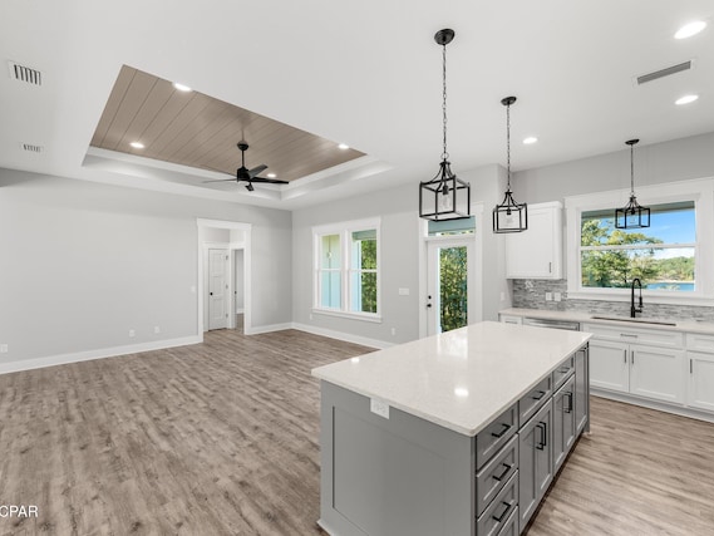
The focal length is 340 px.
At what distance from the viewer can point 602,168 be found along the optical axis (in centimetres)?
441

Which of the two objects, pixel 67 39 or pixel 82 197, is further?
pixel 82 197

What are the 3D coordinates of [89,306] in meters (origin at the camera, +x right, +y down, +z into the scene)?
(-4.30, 0.62, 5.36)

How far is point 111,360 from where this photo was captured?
17.4 feet

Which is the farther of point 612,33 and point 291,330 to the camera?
point 291,330

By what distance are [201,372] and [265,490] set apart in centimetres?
296

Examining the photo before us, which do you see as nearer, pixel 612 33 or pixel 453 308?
pixel 612 33

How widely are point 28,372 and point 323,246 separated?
17.3 feet

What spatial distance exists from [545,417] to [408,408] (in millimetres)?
1140

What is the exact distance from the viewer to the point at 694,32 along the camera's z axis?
2.17m

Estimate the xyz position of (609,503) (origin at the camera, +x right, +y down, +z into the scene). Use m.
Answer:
(1.60, 1.50, 2.20)

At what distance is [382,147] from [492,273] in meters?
2.30

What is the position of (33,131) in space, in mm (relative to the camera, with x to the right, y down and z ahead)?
(-3385, -1431, 3466)

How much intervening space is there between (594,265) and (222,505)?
494cm

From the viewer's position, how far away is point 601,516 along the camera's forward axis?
2.08 metres

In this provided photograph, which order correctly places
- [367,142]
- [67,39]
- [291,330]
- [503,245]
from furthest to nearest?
[291,330]
[503,245]
[367,142]
[67,39]

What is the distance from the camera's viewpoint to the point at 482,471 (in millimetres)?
1390

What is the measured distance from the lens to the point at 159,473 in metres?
2.43

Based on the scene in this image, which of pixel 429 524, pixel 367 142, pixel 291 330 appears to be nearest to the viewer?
pixel 429 524

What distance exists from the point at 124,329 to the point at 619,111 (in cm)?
732

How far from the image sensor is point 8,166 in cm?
461

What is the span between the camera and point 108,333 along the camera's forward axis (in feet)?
18.1

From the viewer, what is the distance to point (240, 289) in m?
10.1
